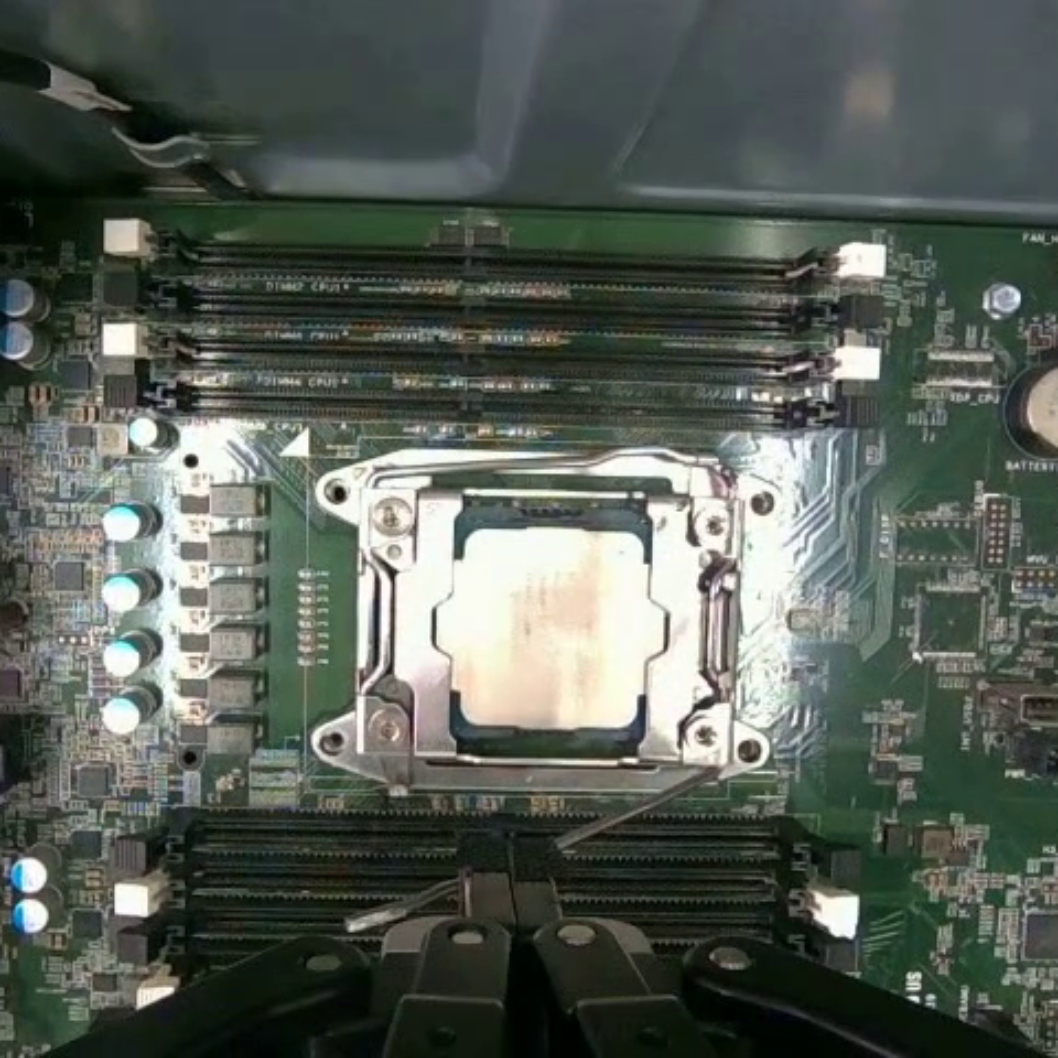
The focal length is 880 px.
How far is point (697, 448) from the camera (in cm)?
19.4
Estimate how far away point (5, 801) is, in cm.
19.7
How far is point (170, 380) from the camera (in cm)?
17.9
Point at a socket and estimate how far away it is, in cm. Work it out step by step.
Pixel: (375, 662)
Edge pixels: (357, 629), (736, 636)
Size in pixels = √((736 − 357)² + (636 − 629)²) = 379 px
Physical size ≈ 8.4 cm
Depth = focal length × physical size ÷ size in pixels = 880 × 8.4 ÷ 379 = 19.5 cm
